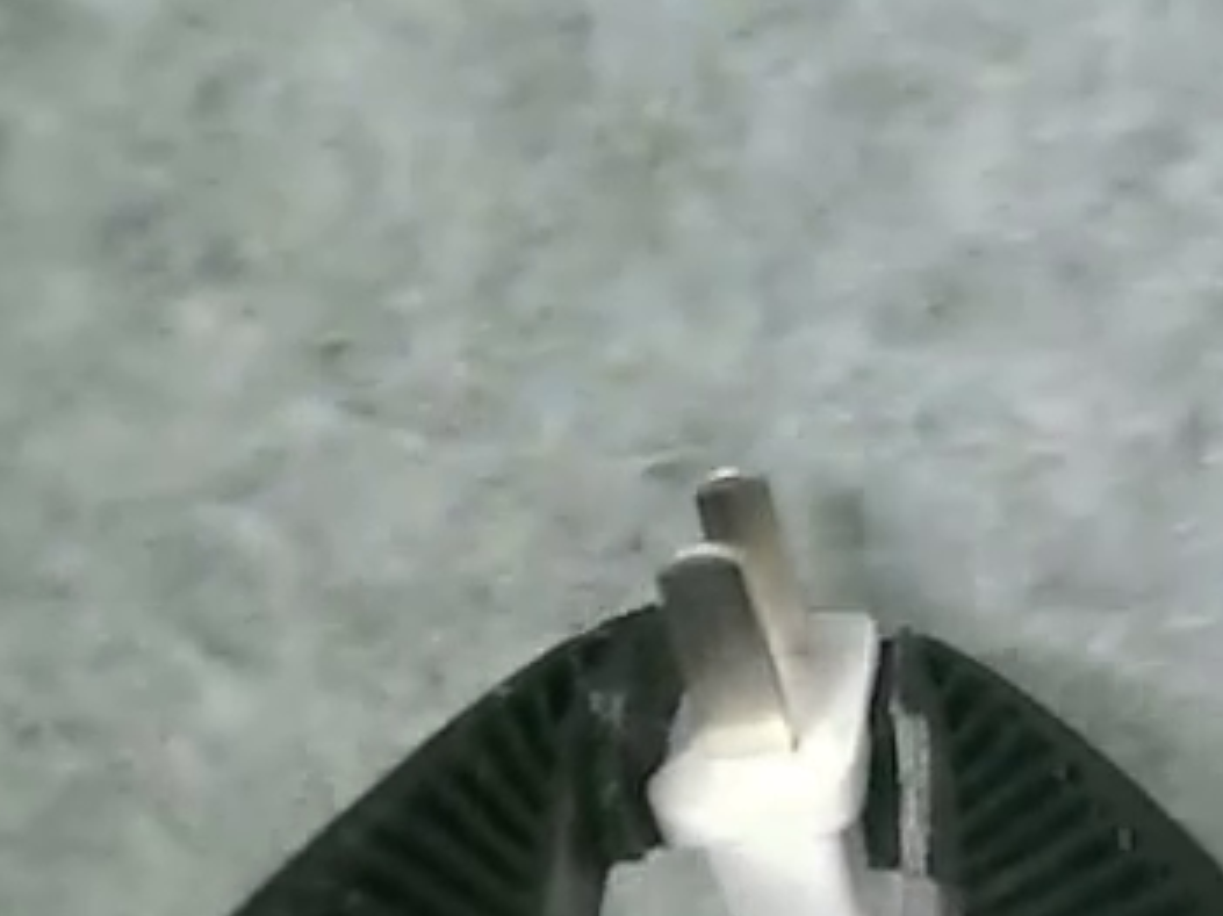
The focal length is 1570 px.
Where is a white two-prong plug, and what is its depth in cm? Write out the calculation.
Pixel: (778, 823)
Opposite edges: (660, 826), (867, 797)
Size in the image = √((867 - 660)² + (826 - 797)²) = 209 px
Real size ≈ 1.5 cm
Depth = focal length × real size / size in the image = 1570 × 1.5 / 209 = 11.3 cm
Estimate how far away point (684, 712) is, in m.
0.120
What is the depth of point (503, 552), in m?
0.143
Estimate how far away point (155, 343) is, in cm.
14.3
